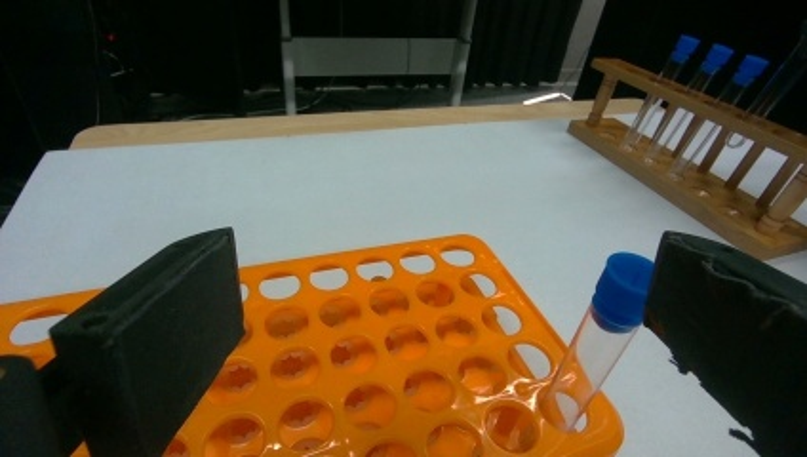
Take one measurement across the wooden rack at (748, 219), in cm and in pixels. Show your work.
Actual span ≈ 9.1 cm
Opposite edges: (678, 206), (720, 104)
Apparent span = √((720 - 678)² + (206 - 104)²) = 110 px
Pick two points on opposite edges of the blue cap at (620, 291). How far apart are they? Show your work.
Actual span ≈ 2.3 cm
Opposite edges: (612, 332), (629, 254)
Apparent span = √((629 - 612)² + (332 - 254)²) = 80 px
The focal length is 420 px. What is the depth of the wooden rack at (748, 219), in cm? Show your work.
Depth = focal length × actual span / apparent span = 420 × 9.1 / 110 = 34.7 cm
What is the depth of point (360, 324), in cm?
17.3
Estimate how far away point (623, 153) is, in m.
0.426
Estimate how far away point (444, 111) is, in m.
0.562
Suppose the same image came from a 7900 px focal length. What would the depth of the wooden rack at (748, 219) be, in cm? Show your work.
Depth = focal length × actual span / apparent span = 7900 × 9.1 / 110 = 653.5 cm
